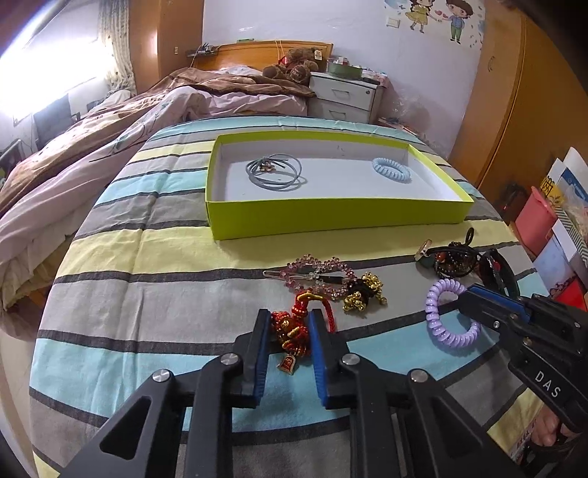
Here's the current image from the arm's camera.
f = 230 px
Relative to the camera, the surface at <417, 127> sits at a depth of 1262mm.
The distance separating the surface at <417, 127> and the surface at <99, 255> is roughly 1821mm.
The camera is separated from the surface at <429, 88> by 1013mm.
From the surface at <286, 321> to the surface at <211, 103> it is 949mm.
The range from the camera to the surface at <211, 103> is 717mm.
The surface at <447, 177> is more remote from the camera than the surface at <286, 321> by 113mm.
